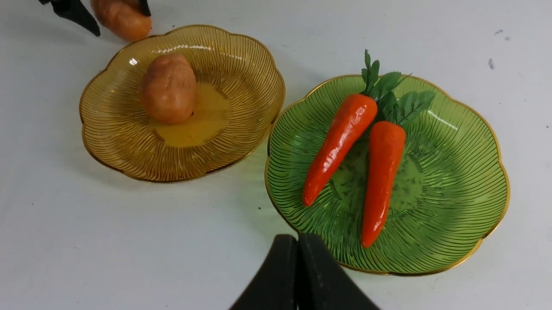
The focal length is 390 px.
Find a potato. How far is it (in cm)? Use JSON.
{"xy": [169, 84], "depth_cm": 47.4}
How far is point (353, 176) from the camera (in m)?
0.465
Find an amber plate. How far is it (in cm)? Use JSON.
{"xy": [160, 153], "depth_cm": 48.3}
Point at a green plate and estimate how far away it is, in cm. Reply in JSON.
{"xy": [451, 188], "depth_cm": 44.4}
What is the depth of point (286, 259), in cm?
9.7
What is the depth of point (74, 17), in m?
0.500
